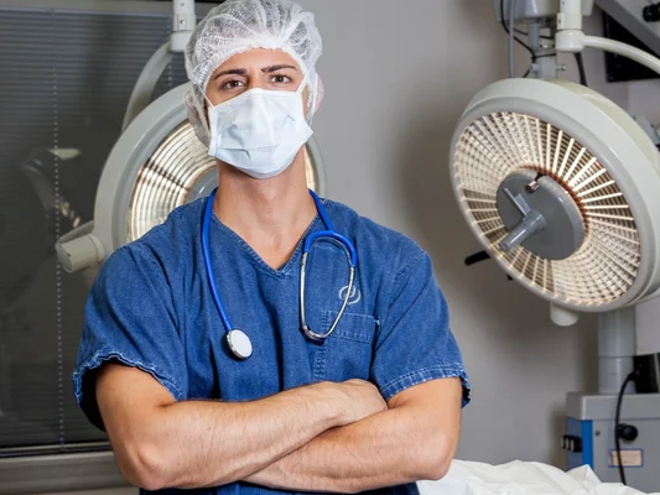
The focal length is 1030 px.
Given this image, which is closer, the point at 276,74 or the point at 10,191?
the point at 276,74

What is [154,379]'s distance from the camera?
1.39m

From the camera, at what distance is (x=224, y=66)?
1551 mm

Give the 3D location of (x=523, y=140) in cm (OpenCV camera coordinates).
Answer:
(40, -22, 211)

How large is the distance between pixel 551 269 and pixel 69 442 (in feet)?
4.62

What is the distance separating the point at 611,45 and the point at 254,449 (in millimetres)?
1226

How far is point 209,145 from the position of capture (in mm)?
1555

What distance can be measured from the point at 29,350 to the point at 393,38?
4.31ft

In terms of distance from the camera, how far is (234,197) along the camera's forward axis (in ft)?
5.13

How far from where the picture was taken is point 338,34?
2.83 metres

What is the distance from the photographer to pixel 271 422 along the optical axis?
4.41 feet

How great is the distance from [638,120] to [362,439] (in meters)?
1.20

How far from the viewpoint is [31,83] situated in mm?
2772

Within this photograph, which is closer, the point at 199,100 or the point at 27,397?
the point at 199,100

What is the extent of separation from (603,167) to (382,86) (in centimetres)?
102

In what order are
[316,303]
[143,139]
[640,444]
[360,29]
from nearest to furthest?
[316,303], [143,139], [640,444], [360,29]

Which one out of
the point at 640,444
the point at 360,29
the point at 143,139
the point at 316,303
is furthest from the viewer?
the point at 360,29

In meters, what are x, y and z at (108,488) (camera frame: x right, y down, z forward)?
(-0.60, 0.66, 2.81)

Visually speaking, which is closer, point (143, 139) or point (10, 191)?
point (143, 139)

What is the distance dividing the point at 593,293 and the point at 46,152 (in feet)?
4.93

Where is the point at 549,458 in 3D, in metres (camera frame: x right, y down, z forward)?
(0.64, 0.61, 2.98)

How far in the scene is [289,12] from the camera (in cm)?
160

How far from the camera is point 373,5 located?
286 centimetres
